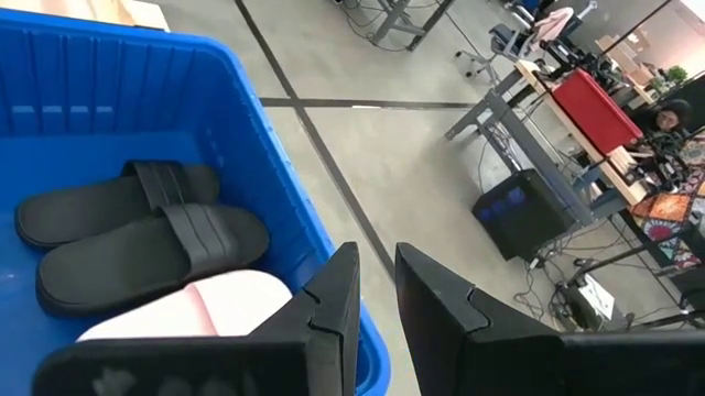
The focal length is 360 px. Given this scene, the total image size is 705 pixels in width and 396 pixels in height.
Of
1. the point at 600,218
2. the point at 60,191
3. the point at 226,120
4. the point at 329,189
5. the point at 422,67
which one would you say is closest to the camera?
the point at 60,191

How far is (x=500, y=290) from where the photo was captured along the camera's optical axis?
7.648 feet

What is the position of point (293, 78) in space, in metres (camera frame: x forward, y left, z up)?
(2.366, 0.386, 0.782)

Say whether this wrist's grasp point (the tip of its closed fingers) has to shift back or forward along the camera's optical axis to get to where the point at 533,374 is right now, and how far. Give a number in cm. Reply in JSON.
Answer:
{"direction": "back", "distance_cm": 6.6}

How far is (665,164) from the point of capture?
91.16 inches

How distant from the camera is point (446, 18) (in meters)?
4.857

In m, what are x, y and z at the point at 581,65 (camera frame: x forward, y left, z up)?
(2.511, -1.625, 0.930)

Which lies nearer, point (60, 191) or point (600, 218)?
point (60, 191)

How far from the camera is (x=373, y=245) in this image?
76.57 inches

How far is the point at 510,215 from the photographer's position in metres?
2.483

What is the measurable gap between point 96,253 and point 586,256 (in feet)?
12.141

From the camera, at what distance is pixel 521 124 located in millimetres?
2581

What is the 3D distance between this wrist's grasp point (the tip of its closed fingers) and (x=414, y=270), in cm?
2.3

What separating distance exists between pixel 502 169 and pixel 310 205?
9.941 feet

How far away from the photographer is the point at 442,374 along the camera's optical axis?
0.072 meters

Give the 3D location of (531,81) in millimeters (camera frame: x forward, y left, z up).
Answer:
(2415, -1221, 780)

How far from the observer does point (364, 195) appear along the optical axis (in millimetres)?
2123

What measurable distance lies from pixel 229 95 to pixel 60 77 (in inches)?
8.62

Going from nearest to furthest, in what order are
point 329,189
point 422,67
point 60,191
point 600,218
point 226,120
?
point 60,191
point 226,120
point 329,189
point 600,218
point 422,67

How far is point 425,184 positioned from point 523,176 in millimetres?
645

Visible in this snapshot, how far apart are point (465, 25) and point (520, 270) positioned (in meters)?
3.747

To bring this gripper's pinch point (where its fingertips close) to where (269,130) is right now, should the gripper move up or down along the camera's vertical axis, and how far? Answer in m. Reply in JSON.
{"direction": "up", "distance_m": 0.117}

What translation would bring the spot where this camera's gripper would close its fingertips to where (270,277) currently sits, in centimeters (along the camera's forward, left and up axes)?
(36.5, 11.8, -8.9)

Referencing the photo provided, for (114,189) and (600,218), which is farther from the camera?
(600,218)

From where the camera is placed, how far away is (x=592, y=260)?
3.042 m

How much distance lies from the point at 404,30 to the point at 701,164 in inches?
98.50
